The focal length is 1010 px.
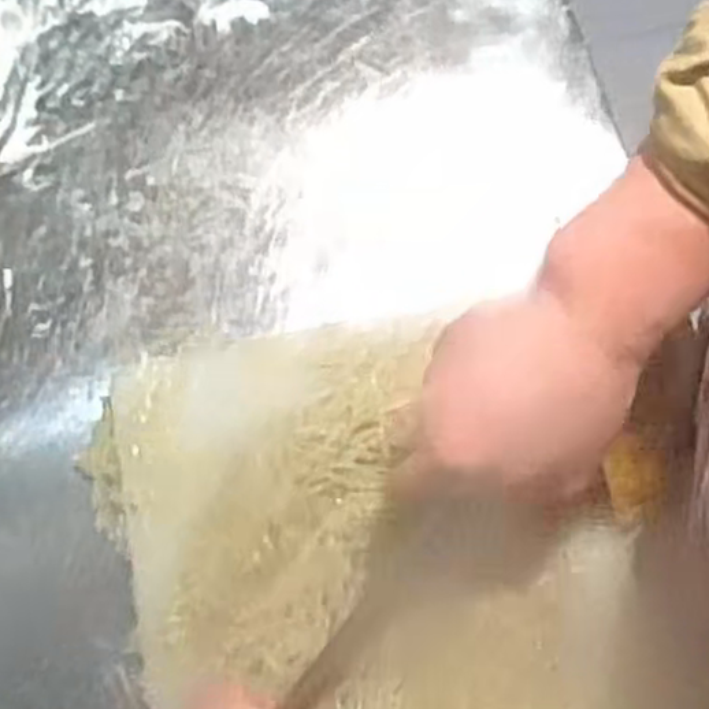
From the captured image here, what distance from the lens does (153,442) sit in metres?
0.57

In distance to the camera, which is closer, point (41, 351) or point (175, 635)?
point (175, 635)

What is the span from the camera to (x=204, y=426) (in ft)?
1.86

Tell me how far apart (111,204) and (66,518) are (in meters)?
0.19

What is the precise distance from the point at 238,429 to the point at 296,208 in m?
0.15

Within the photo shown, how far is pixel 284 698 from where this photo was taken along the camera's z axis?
0.51m

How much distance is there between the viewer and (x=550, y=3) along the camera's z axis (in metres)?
0.67

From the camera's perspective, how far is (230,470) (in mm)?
558

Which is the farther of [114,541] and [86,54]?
[86,54]

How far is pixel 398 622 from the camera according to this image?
51.5cm

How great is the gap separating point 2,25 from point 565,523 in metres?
0.49

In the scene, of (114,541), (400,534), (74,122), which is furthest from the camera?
(74,122)

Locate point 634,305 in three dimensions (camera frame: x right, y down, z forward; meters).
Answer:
(0.113, -0.020, 0.406)

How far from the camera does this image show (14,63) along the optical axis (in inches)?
26.65

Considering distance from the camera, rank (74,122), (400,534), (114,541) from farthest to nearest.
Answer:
(74,122)
(114,541)
(400,534)

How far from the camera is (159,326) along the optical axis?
60.8 centimetres

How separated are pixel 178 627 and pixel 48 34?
39.9cm

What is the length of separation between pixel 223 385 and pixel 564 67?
30.4 centimetres

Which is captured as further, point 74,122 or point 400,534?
point 74,122

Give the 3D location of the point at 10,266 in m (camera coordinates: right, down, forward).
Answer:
(-0.214, -0.055, 0.641)

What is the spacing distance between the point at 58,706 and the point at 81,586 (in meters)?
0.07

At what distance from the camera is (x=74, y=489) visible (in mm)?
595

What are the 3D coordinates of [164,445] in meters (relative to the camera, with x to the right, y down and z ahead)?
(-0.106, 0.051, 0.572)
